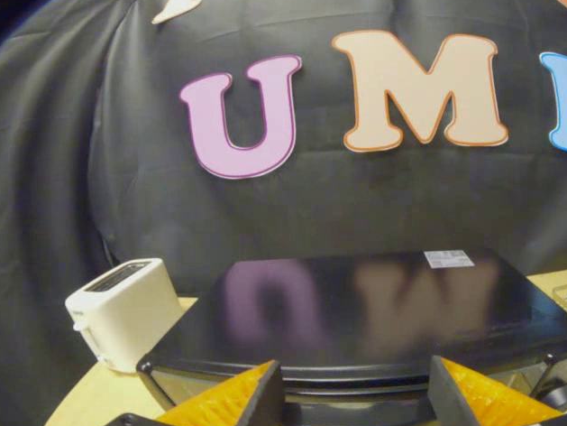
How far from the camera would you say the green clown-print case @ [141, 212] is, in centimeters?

This image doesn't seem to have a green clown-print case in it.

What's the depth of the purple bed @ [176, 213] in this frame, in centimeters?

I can't spot any purple bed.

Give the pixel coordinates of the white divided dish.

The camera can't see the white divided dish from here.

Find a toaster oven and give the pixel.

[363, 322]

